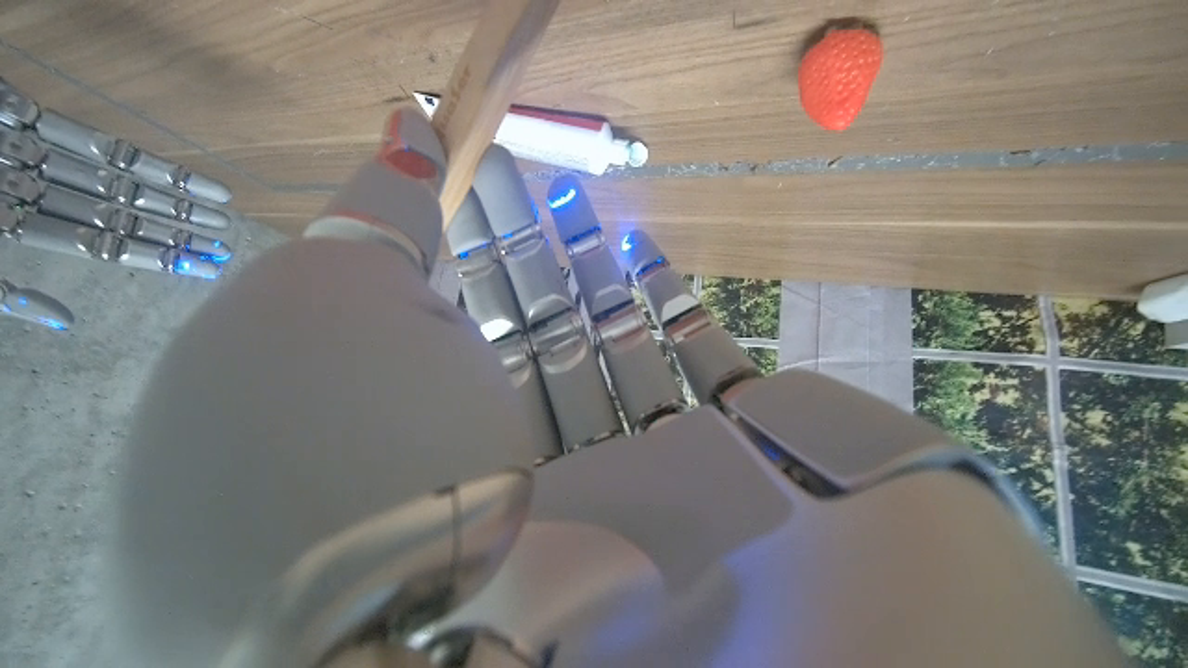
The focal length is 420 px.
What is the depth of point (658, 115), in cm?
32.0
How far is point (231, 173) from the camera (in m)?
0.589
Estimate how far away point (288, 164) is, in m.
0.527
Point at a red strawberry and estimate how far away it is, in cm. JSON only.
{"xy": [843, 58], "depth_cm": 21.8}
